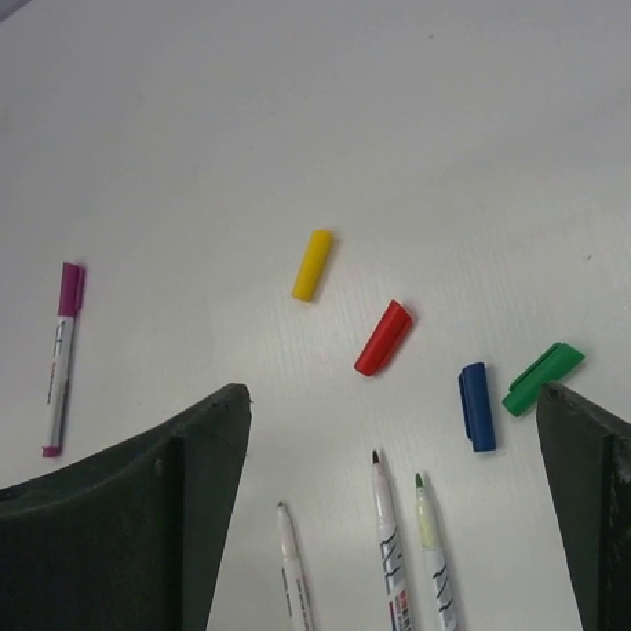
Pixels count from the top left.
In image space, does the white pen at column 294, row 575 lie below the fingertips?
Yes.
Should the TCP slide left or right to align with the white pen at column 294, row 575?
For the white pen at column 294, row 575, it's left.
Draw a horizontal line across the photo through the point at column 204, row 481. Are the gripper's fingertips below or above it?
The gripper's fingertips appear above the point at column 204, row 481 in the photo.
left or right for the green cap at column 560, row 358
Going by the photo, right.
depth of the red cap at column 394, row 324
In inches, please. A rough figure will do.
The depth is 11 inches.
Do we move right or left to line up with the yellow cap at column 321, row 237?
The answer is left.
